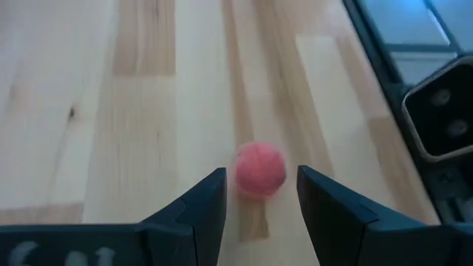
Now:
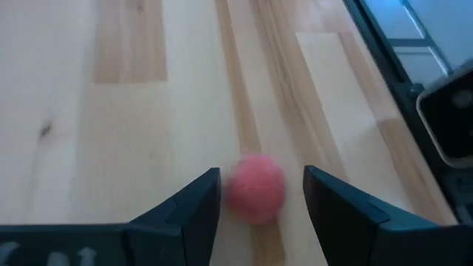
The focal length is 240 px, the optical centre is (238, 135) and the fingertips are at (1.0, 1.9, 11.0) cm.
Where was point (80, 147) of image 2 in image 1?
[99, 131]
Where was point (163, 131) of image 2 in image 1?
[169, 121]
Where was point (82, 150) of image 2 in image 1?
[100, 133]
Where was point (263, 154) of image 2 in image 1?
[259, 142]
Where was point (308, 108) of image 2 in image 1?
[301, 106]
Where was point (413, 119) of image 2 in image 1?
[401, 118]
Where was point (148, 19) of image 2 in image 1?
[162, 21]
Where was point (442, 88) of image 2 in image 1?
[425, 86]
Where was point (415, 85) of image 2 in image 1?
[406, 85]
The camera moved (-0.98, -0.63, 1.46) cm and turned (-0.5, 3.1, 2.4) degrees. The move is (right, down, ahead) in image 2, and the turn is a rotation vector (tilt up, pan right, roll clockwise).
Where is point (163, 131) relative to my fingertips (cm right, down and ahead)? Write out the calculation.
Same point in image 1: (169, 121)
Lens distortion: small, but the shift is too small to rely on once the turn is undone
Estimated depth ≈ 12.1 cm
Right of the camera = (x − centre x) × depth ÷ focal length = (163 − 238) × 12.1 ÷ 240 = -3.8 cm
Down from the camera = (y − centre y) × depth ÷ focal length = (131 − 135) × 12.1 ÷ 240 = -0.2 cm
Offset = (right, down, depth) − fingertips = (-3.8, -0.2, 12.1) − (1.0, 1.9, 11.0) = (-4.8, -2.1, 1.1) cm
Is that point where the fingertips would close? no
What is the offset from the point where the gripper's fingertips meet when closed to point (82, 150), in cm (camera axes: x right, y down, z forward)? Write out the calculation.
Same point in image 1: (100, 133)
Lens distortion: small
Corrected for the turn = (100, 133) rotated by (0.5, -3.1, -2.4) degrees = (82, 137)
Parallax in y = 137 − 150 = -13 px
Pixels from centre = 137 − 135 = 2 px
Depth = (focal length × move down − pixels from centre × move ahead) ÷ parallax = (240 × (-0.63) − 2 × 1.46) ÷ (-13) = (-151.2 − 2.92) ÷ (-13) = -154.12 ÷ (-13) = 11.9 cm
Right of the camera = (x − centre x) × depth ÷ focal length = (82 − 238) × 11.9 ÷ 240 = -7.7 cm
Down from the camera = (y − centre y) × depth ÷ focal length = (150 − 135) × 11.9 ÷ 240 = 0.7 cm
Offset = (right, down, depth) − fingertips = (-7.7, 0.7, 11.9) − (1.0, 1.9, 11.0) = (-8.7, -1.2, 0.9) cm
Is that point where the fingertips would close? no
